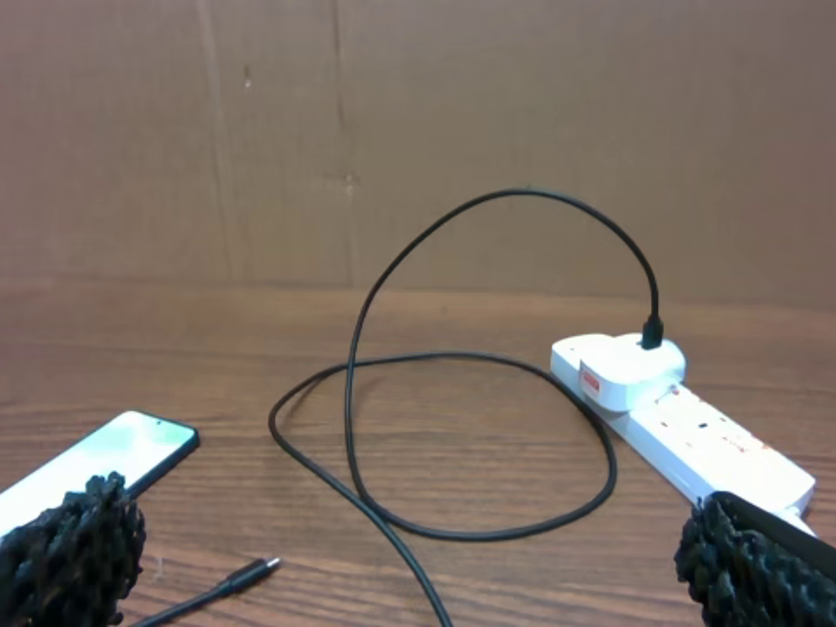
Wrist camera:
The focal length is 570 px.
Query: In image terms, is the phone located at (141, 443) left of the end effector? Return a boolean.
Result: true
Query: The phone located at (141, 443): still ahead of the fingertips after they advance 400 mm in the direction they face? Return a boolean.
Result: false
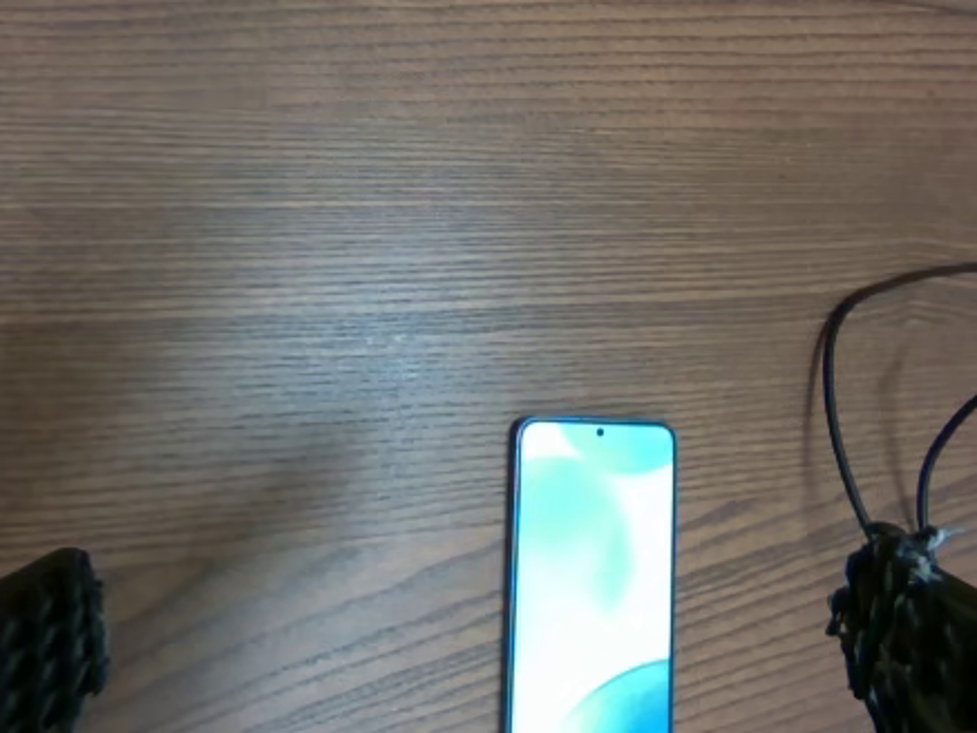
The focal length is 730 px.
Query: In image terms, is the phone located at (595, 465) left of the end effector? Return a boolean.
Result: false
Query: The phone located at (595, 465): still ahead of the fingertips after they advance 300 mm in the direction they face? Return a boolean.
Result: false
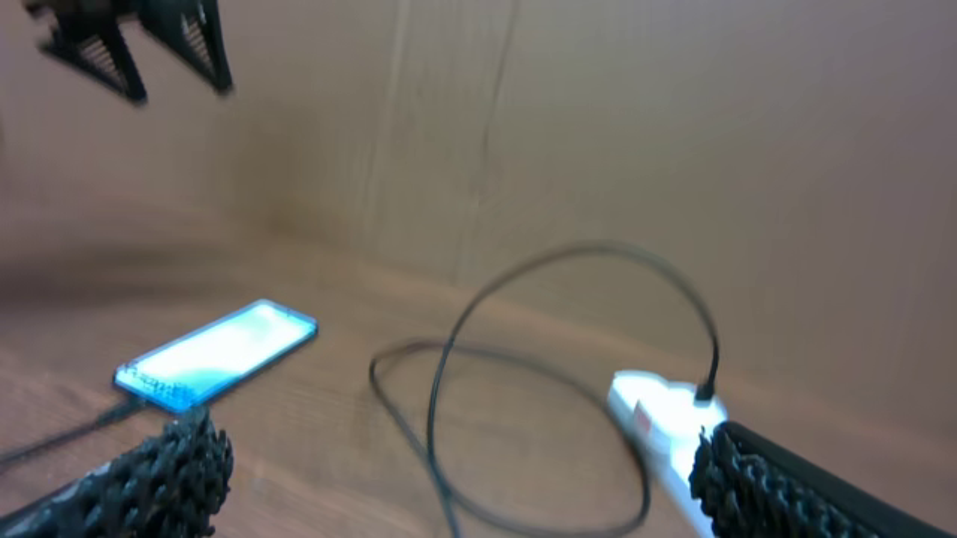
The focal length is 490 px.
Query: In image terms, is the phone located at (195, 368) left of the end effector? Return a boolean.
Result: true
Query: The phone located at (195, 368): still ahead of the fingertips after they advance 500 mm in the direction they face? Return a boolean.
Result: false
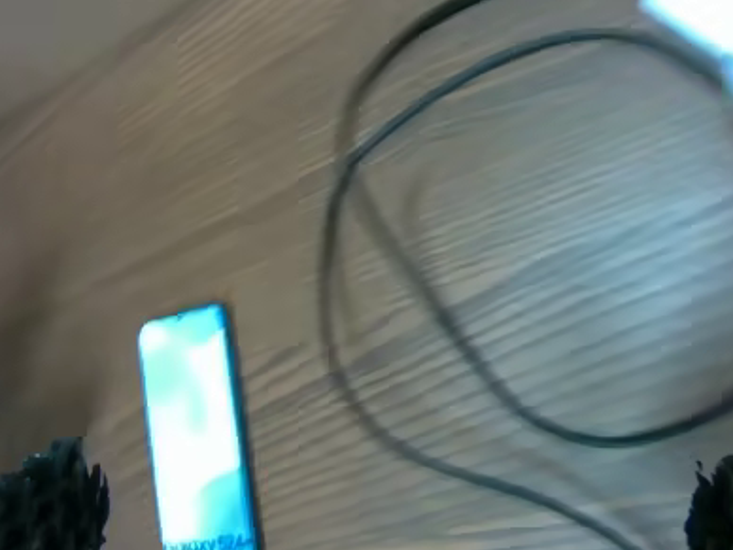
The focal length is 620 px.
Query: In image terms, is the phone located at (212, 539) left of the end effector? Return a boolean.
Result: true
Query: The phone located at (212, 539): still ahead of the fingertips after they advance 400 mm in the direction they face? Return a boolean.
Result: false
